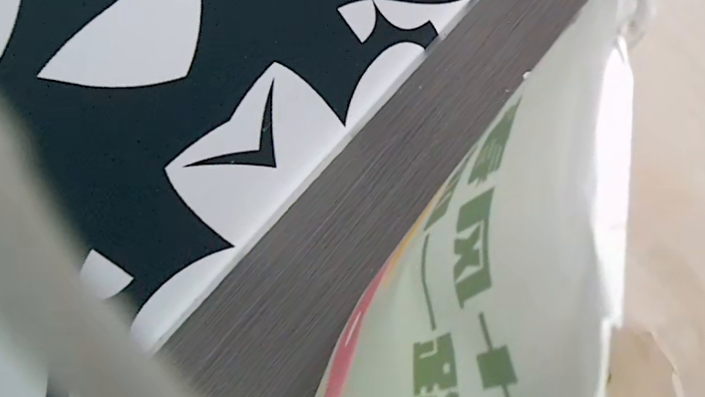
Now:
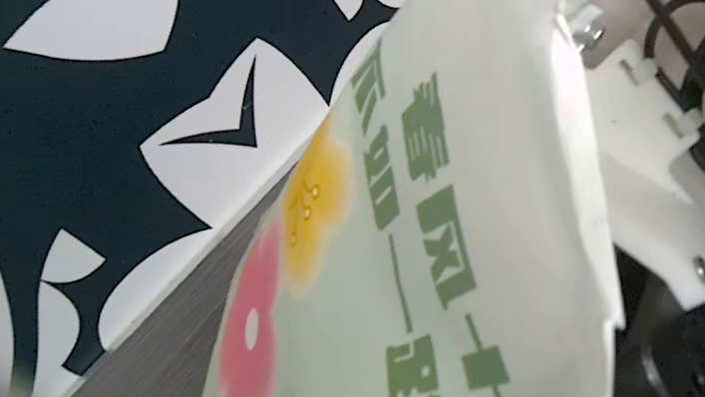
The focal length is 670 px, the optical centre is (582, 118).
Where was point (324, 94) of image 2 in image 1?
[340, 114]
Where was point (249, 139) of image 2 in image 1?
[269, 159]
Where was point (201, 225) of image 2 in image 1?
[224, 244]
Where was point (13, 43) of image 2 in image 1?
[46, 72]
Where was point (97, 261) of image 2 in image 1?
[126, 280]
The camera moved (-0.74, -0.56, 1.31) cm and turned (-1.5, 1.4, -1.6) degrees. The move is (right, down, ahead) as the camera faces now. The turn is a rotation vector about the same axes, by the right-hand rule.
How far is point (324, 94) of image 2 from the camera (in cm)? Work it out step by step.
In image 1: (340, 114)
Lens distortion: small
Without the rotation = (340, 114) rotated by (1.5, -1.4, 1.6) degrees = (322, 89)
Disparity in y = 89 - 94 = -5 px, too small to triangulate
Depth ≈ 55.3 cm
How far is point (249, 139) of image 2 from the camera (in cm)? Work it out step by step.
In image 1: (269, 159)
Lens distortion: small
Without the rotation = (269, 159) rotated by (1.5, -1.4, 1.6) degrees = (248, 133)
Disparity in y = 133 - 139 = -6 px, too small to triangulate
Depth ≈ 51.3 cm
